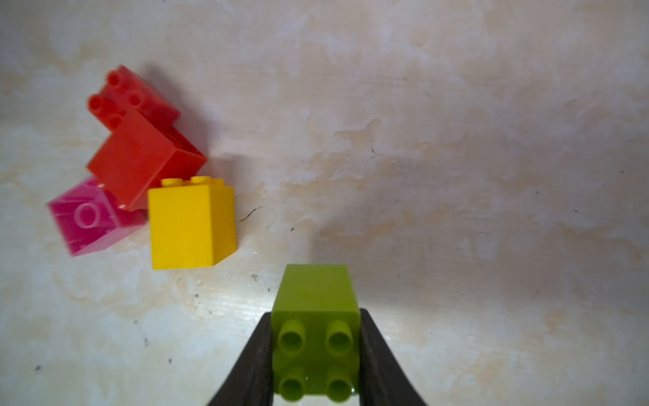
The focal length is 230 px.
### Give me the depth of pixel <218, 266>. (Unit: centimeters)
around 14.6 cm

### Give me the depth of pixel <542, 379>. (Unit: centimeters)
around 13.7 cm

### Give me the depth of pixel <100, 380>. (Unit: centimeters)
around 14.8 cm

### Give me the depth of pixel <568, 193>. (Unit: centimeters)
around 13.8 cm

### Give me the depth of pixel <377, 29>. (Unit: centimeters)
around 14.4 cm

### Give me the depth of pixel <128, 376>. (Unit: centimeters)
around 14.7 cm

